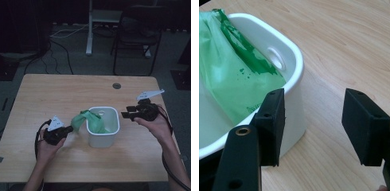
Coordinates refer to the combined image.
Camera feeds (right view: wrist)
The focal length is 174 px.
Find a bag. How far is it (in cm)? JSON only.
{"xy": [228, 75], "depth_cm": 17.5}
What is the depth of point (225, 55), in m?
0.176
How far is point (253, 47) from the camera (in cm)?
19.1
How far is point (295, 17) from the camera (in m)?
0.414
